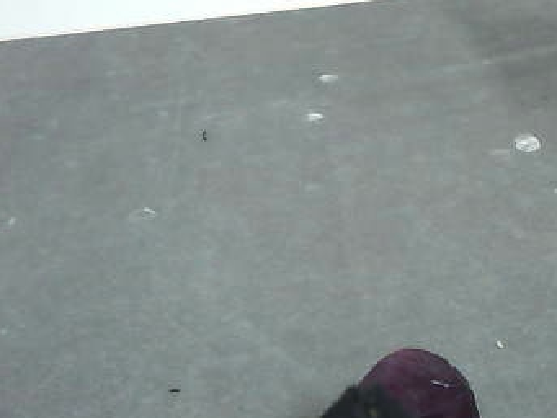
What's the z-distance of the point at <136, 356> from the camera (cm)?
=> 32.1 cm
ok so the point at <93, 291> and the point at <463, 26>, which one is further away from the camera in this shot
=> the point at <463, 26>
Let me know the depth of the point at <155, 66>. Answer in cm.
=> 63.6 cm
For this image, determine the depth of the point at <183, 35>. Answer in cm.
=> 69.8 cm
what depth is the point at <276, 193> at
Answer in cm.
=> 42.8 cm
So how far away from us is the point at <353, 309> in this picture (cm)?
=> 32.9 cm
